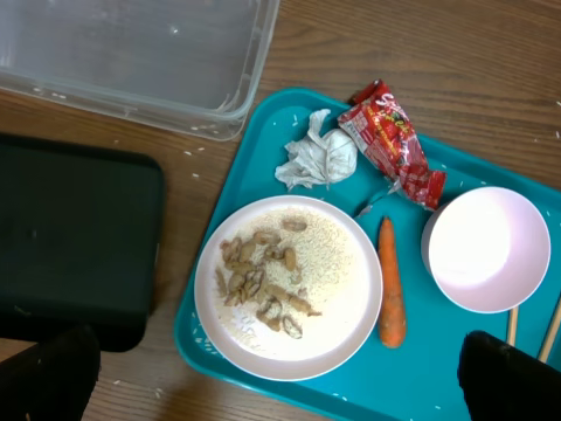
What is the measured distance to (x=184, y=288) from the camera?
0.39 metres

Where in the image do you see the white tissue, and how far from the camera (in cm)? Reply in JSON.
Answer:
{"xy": [314, 158], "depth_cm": 35.9}

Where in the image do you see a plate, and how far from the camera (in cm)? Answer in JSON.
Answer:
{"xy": [289, 287], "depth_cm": 38.0}

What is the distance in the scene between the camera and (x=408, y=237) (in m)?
0.40

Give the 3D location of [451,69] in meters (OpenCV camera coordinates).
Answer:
(0.180, -0.148, 0.397)

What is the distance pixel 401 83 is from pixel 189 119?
221mm

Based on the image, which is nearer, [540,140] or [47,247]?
[47,247]

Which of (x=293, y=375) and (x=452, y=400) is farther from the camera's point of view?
(x=452, y=400)

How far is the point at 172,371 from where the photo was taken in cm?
39.5

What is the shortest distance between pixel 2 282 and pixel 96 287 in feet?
0.30

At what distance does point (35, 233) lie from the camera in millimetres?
378

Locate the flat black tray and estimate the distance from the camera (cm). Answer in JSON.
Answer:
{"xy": [22, 234], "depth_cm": 37.7}

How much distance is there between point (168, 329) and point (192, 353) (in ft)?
0.12

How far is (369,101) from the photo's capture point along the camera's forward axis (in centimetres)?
36.2

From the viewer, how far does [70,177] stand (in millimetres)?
377

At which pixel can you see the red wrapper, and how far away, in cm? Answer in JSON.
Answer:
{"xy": [390, 146], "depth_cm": 36.4}

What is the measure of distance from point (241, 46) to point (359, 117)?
13.9cm

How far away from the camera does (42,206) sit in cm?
37.7

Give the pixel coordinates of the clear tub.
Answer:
(104, 53)

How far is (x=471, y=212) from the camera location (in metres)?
0.38

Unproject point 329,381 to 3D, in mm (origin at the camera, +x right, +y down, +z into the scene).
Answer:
(52, 183, 403)
